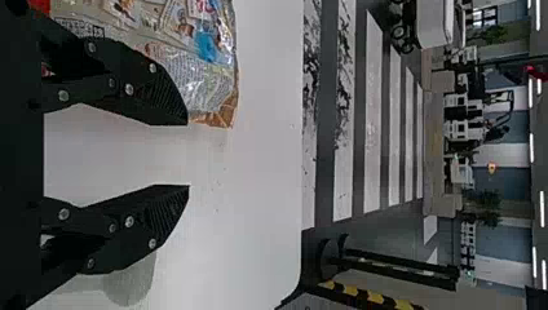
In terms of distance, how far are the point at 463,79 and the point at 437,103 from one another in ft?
5.569

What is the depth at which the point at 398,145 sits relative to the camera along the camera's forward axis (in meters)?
4.139

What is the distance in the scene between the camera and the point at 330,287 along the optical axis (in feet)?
7.135

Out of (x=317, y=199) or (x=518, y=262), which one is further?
(x=518, y=262)

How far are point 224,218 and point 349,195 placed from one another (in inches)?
94.79

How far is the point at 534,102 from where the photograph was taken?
31.576ft

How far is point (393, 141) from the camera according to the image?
3.922 meters

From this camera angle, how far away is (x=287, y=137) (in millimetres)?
524

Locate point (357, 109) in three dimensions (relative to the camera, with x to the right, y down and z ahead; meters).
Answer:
(0.800, -0.454, 2.846)

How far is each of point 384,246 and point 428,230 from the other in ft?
11.108

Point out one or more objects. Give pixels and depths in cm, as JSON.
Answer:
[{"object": "bag", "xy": [194, 71], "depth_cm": 29.1}]

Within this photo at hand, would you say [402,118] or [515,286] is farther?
[515,286]

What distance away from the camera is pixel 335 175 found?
94.80 inches

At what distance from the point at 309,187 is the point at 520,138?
1174.2cm

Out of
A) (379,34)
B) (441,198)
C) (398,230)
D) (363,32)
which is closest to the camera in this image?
(363,32)

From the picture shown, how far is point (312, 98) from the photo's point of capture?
6.901 feet

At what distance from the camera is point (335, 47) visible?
8.020 feet

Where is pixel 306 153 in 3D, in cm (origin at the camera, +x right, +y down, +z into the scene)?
(20.6, -0.5, 203.7)
